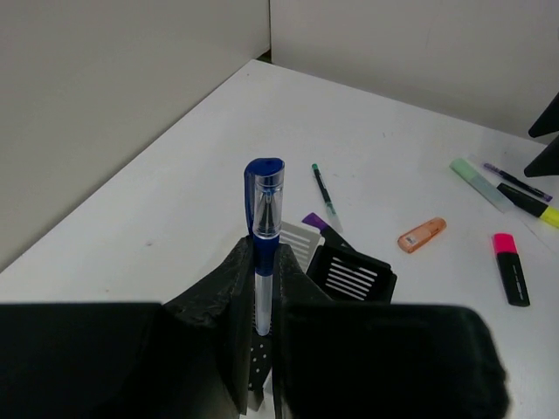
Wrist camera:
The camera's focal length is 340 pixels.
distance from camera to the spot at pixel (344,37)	740 millimeters
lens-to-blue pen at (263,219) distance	128 millimeters
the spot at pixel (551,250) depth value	491 millimeters
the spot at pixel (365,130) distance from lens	655 millimeters
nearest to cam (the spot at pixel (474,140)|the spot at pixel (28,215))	The spot at pixel (28,215)
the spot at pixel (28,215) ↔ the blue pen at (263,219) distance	478 millimeters
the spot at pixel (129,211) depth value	524 millimeters
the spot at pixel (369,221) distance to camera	520 millimeters
